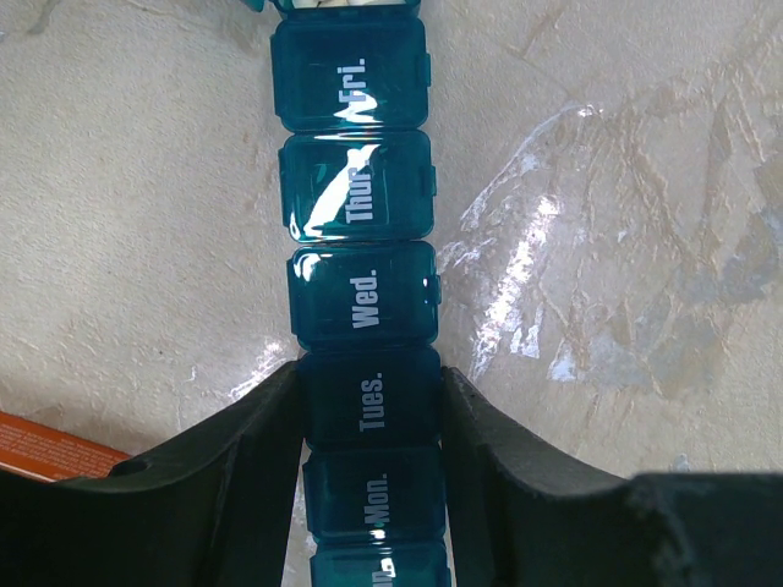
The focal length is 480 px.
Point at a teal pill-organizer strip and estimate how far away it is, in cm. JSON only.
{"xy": [355, 186], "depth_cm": 12.5}
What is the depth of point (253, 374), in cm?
15.3
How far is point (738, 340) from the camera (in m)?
0.157
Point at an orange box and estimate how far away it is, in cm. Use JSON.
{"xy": [37, 451], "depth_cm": 13.8}
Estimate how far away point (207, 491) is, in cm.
6.8
